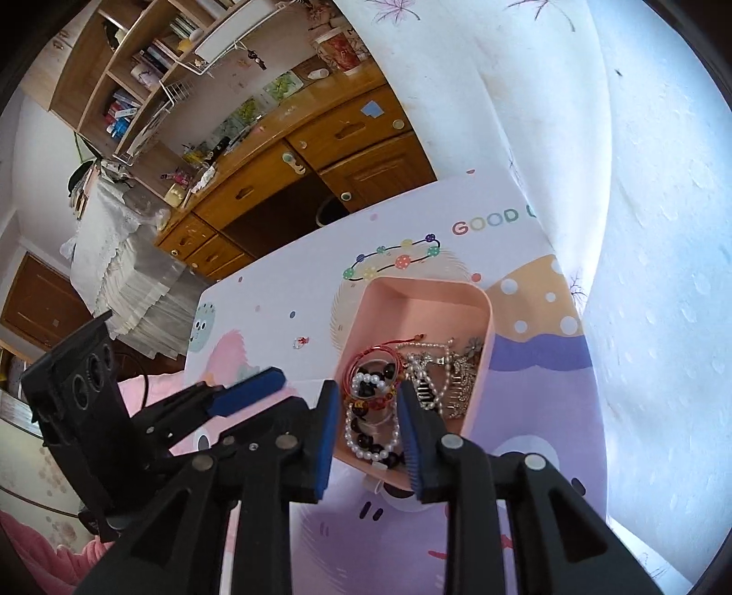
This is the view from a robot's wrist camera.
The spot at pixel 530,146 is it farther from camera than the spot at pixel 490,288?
nope
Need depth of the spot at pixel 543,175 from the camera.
The range from the camera to the spot at pixel 543,175 is 7.0 in.
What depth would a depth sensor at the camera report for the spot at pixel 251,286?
The spot at pixel 251,286 is at a depth of 18.7 in.
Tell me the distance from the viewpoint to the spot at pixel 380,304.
The spot at pixel 380,304 sits 11.5 in from the camera.
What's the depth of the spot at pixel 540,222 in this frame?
The scene depth at the spot at pixel 540,222 is 9.9 in.
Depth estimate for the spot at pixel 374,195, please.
The spot at pixel 374,195 sits 33.8 in from the camera.
